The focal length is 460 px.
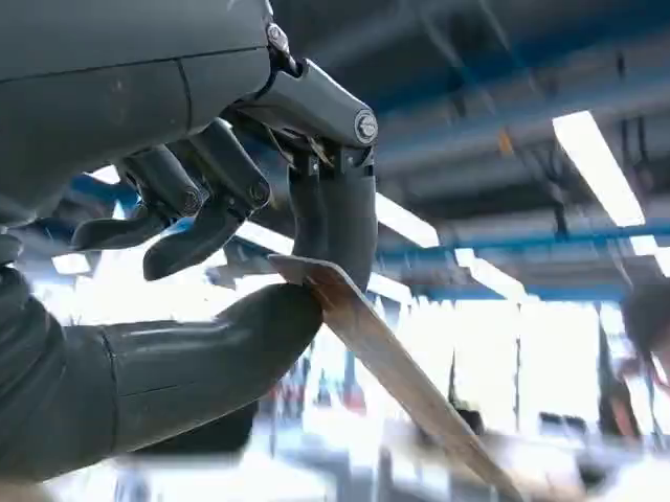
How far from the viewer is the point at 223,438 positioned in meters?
0.644

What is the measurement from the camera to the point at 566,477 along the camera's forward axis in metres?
2.547

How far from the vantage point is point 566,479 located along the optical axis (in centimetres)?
253.5

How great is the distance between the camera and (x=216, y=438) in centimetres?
63.7
